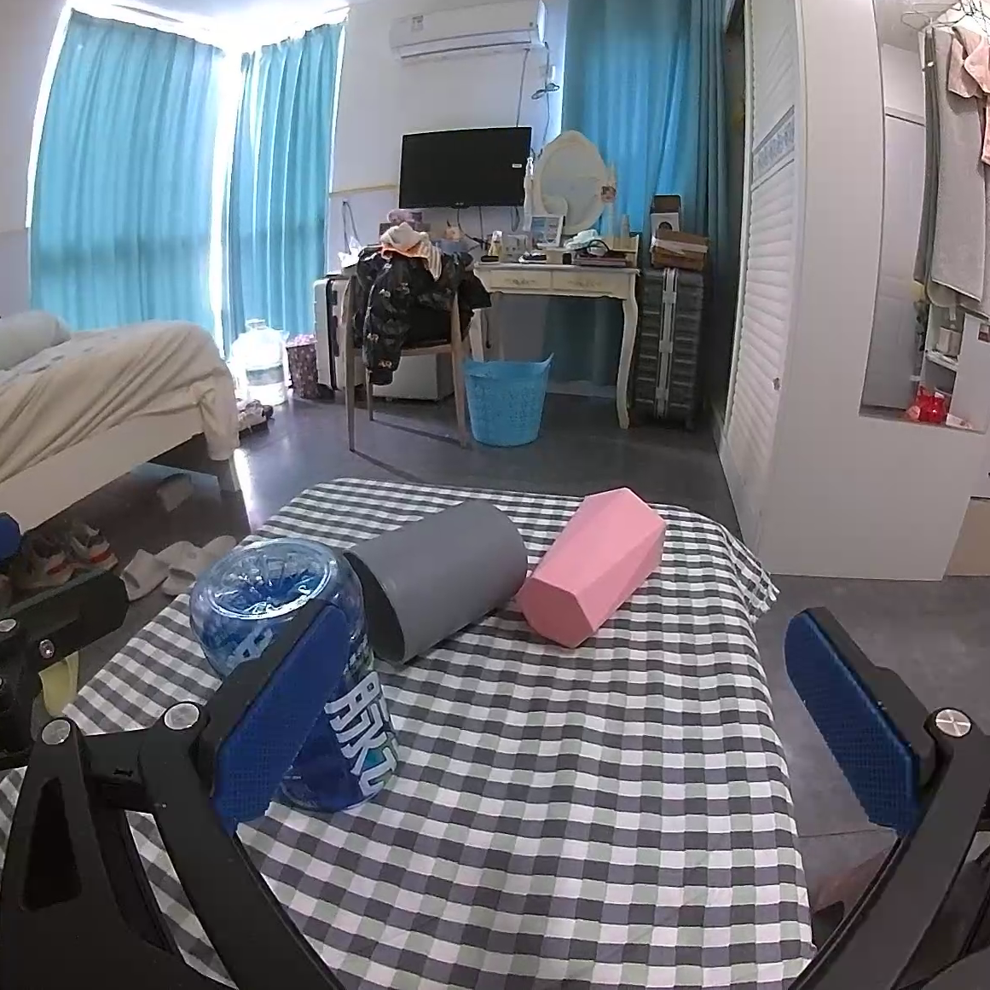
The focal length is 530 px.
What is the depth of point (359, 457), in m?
1.885
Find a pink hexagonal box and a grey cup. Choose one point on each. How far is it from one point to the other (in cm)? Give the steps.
Pink hexagonal box: at (594, 564), depth ≈ 29.7 cm
Grey cup: at (442, 573), depth ≈ 27.2 cm
Difference across the image ≈ 8.2 cm
Depth difference = 29.7 - 27.2 = 2.5 cm
Distance = √(difference across the image² + depth difference²) = √(8.2² + 2.5²) = 8.6 cm
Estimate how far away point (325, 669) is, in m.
0.090
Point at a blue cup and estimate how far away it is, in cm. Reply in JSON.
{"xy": [271, 589], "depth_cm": 16.3}
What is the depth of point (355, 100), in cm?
245.1
